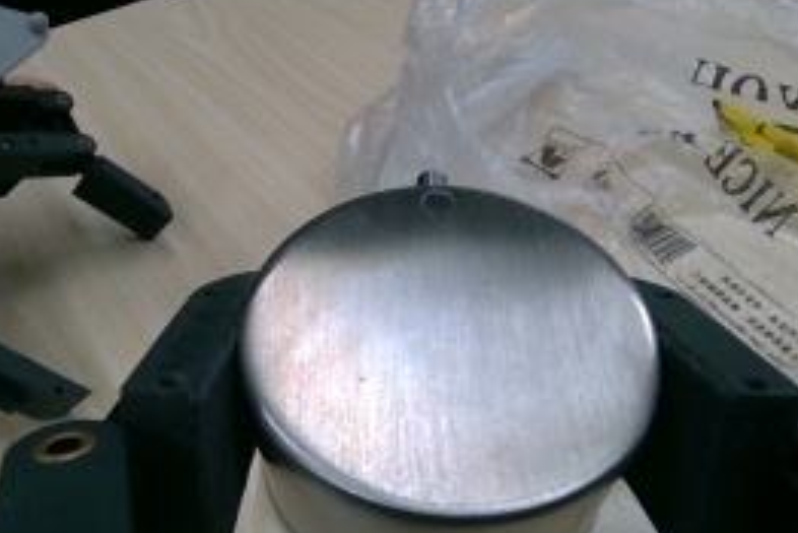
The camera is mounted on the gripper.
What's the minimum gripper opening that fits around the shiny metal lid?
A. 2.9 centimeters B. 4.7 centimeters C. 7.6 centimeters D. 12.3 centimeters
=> B. 4.7 centimeters
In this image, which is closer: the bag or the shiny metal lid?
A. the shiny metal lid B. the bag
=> A. the shiny metal lid
